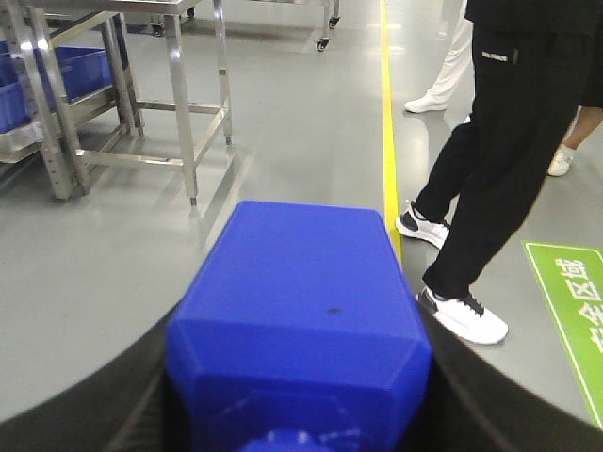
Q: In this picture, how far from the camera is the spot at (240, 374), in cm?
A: about 7.7 cm
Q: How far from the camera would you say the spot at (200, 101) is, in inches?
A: about 110.8 in
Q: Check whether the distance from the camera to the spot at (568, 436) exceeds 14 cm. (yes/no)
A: no
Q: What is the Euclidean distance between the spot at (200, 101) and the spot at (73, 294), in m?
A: about 1.621 m
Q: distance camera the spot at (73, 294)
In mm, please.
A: about 1489 mm
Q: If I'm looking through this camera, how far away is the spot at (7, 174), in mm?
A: about 2064 mm
